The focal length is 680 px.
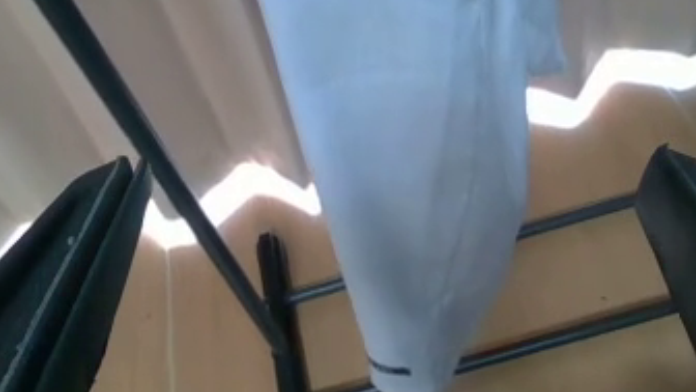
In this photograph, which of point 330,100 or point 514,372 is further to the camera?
point 514,372

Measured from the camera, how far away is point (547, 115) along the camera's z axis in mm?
1050

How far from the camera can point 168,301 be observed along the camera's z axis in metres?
1.011

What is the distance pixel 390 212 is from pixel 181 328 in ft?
2.173

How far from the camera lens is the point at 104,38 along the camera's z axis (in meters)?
0.854

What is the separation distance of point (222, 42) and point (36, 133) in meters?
0.303

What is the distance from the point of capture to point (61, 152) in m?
0.994

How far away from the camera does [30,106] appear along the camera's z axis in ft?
3.013

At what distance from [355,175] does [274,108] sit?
63.5cm

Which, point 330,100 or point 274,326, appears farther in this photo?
point 274,326

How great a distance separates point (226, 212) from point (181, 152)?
0.393ft

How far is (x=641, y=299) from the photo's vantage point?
0.849 metres

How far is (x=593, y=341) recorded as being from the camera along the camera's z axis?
0.824 m

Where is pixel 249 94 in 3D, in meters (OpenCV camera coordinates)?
(-0.144, -0.146, 0.973)

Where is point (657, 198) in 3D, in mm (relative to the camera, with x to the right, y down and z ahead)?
(76, 0, 168)

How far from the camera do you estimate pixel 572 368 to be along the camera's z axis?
0.809 metres

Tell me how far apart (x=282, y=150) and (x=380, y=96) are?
2.386 feet

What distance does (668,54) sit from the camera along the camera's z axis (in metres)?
1.043

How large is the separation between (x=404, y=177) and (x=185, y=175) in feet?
2.452

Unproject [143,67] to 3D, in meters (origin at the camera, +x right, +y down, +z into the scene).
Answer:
(-0.276, -0.173, 0.905)

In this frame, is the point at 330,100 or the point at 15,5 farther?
the point at 15,5
